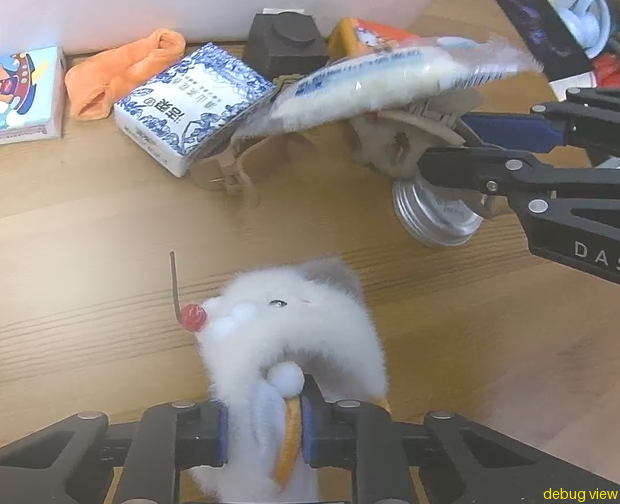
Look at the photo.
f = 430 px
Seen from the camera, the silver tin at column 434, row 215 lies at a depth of 8.4 inches.
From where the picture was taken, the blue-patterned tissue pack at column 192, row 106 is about 7.1 inches away.
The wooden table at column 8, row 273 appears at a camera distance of 5.9 inches.
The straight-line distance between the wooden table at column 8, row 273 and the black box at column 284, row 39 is 6.5 inches.
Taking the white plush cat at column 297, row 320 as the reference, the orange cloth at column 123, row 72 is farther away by 1.9 inches.
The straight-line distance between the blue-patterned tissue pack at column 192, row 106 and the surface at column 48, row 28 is 3.2 inches.
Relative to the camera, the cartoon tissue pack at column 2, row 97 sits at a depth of 6.0 inches.
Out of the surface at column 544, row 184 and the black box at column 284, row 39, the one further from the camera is the black box at column 284, row 39.
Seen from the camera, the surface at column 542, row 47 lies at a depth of 19.1 inches.
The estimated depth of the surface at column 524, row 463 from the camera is 2.9 inches.
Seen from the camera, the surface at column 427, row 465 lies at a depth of 3.5 inches.
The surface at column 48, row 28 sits 5.9 inches from the camera.
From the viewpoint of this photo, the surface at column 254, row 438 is 4.4 inches away.
